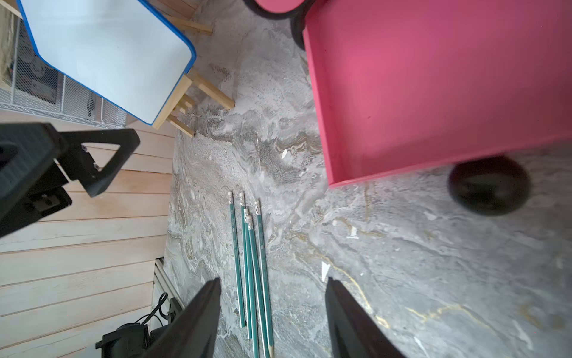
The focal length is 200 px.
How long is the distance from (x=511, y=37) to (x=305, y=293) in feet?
0.795

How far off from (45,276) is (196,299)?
2.397ft

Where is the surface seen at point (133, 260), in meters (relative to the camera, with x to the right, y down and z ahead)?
(-0.446, 0.248, 0.635)

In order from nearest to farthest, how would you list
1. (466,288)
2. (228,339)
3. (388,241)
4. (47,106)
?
(466,288) < (388,241) < (228,339) < (47,106)

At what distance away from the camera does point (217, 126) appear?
41.3 cm

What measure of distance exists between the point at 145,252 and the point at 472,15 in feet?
2.705

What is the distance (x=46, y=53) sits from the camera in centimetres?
35.5

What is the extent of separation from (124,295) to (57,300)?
149mm

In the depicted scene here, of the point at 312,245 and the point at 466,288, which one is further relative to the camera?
the point at 312,245

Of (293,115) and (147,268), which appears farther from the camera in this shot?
(147,268)

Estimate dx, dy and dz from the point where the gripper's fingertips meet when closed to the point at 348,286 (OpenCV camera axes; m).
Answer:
(0.068, 0.045, 0.092)

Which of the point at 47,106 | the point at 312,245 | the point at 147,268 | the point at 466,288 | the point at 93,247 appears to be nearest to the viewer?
the point at 466,288

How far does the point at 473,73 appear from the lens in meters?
0.122

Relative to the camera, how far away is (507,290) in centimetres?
11.6

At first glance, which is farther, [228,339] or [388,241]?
[228,339]

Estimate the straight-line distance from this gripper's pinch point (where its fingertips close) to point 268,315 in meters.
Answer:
0.199

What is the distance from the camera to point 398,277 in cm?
15.7

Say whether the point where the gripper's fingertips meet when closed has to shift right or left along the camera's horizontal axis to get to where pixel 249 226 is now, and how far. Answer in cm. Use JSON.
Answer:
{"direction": "left", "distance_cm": 3.8}

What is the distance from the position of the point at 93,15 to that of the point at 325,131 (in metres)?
0.347

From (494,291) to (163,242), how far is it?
30.59 inches

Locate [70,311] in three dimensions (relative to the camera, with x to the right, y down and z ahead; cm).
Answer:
(-56.2, 34.8, 54.9)

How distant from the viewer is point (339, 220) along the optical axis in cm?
19.8

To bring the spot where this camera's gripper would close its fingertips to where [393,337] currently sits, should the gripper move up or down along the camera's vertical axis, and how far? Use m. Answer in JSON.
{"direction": "down", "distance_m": 0.067}

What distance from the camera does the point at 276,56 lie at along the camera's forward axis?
286mm

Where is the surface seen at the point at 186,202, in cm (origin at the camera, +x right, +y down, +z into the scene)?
(-22.6, 6.2, 51.6)

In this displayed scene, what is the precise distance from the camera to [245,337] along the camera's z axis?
298 mm

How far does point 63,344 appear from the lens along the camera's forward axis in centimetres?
54.8
